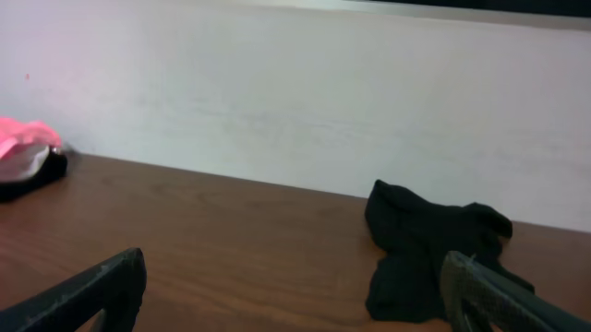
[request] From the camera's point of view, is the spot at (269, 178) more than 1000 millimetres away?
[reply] nope
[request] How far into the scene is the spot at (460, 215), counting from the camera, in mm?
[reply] 494 millimetres
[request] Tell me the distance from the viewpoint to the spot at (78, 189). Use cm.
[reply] 55.3 centimetres
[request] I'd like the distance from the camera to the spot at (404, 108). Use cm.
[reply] 56.8 centimetres
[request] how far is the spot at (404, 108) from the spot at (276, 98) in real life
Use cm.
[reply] 24.7 centimetres
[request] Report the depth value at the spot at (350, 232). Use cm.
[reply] 51.0 centimetres
